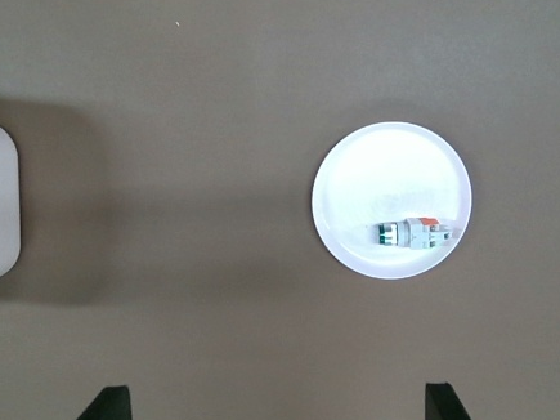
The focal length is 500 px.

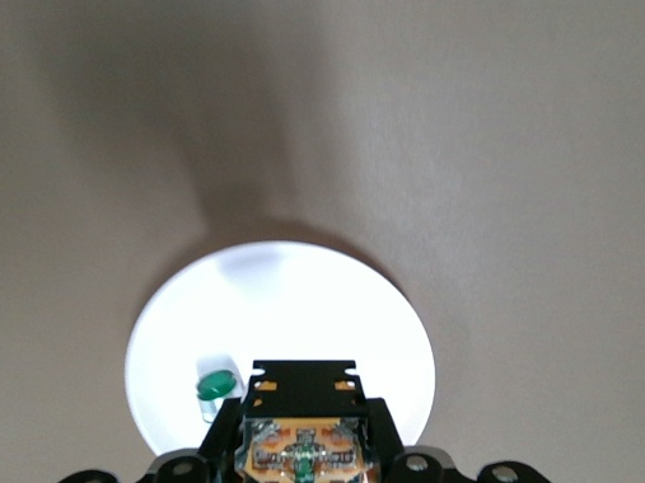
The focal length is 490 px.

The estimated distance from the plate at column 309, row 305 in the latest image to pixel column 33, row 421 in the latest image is 197 millimetres.
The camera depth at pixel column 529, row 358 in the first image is 600 millimetres.
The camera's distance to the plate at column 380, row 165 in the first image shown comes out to 574 millimetres.
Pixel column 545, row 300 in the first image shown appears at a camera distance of 585 millimetres.
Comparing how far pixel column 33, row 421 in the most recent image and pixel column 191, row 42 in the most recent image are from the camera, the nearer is pixel column 191, row 42 in the most recent image.
